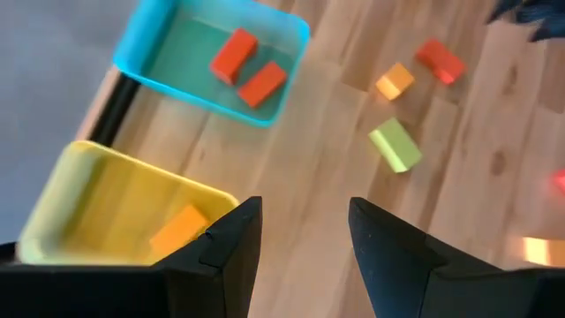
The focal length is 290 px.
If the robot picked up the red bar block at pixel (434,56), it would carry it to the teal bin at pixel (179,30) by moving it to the left in the frame.
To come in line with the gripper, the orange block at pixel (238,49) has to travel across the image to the right.
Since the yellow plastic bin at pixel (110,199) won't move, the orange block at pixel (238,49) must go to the left in the image to meet it.
